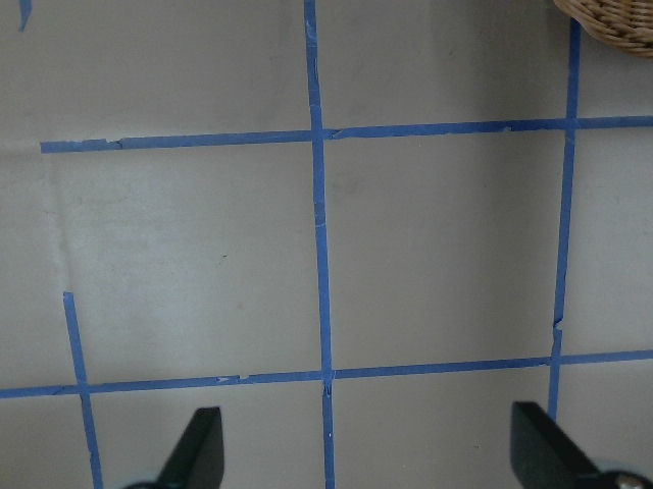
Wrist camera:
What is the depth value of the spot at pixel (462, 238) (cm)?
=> 46.0 cm or so.
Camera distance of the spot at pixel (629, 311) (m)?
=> Roughly 0.483 m.
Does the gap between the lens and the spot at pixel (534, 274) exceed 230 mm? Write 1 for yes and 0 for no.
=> 1
